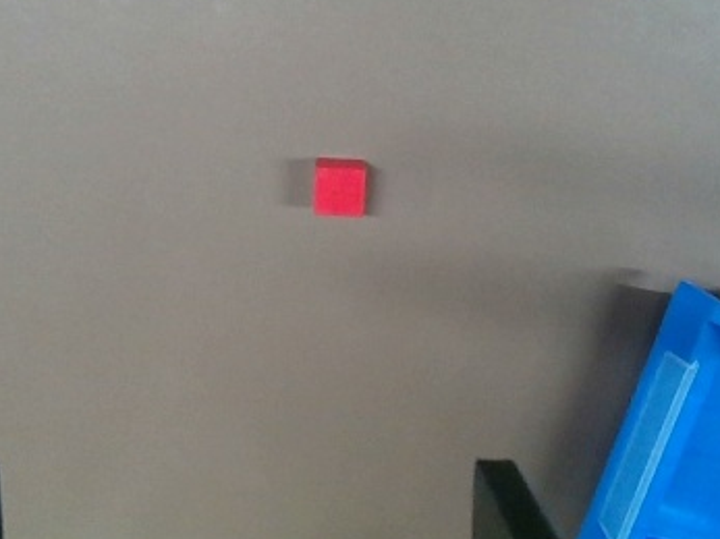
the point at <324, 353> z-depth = 63.0 cm.
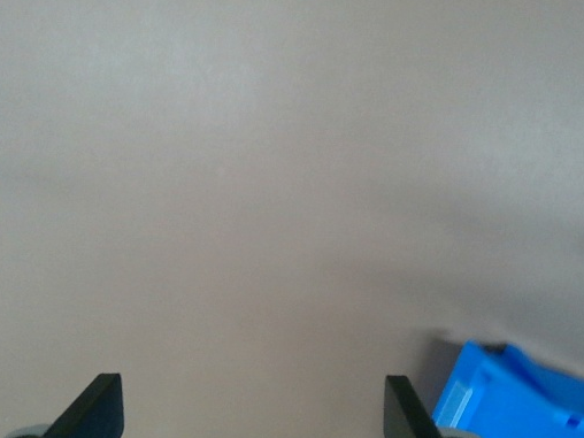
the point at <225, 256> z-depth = 58.8 cm.
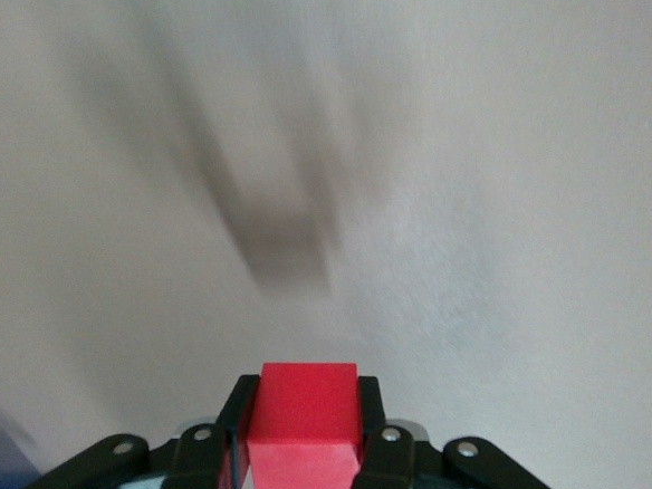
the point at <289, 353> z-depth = 22.7 cm.
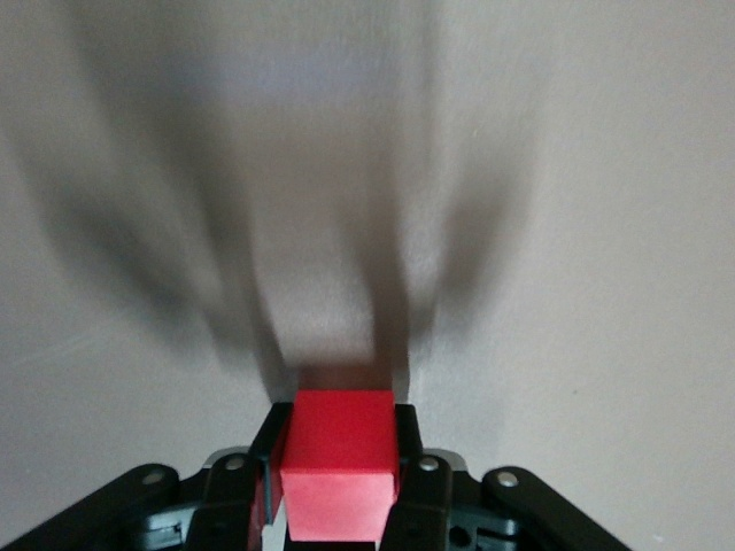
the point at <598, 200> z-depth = 13.0 cm.
